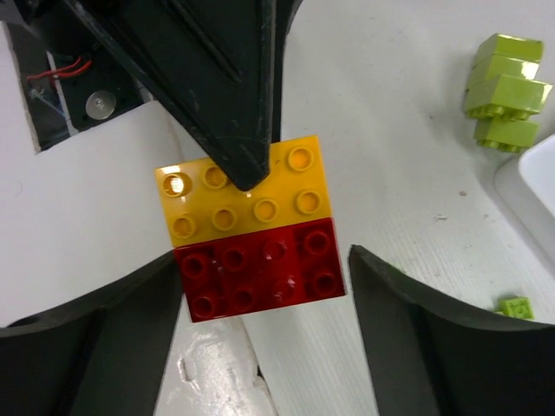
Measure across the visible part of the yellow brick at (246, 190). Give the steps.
Physical size ≈ 6.2 cm
Edge pixels: (163, 207), (323, 176)
Apparent size = √((323 − 163)² + (207 − 176)²) = 163 px
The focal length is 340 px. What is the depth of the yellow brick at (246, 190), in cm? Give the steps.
Distance = focal length × physical size / apparent size = 340 × 6.2 / 163 = 12.9 cm
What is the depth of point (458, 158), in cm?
28.3
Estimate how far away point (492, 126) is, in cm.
25.2
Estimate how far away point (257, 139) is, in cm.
11.6
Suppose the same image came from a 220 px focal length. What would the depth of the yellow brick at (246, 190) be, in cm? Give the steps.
Distance = focal length × physical size / apparent size = 220 × 6.2 / 163 = 8.4 cm
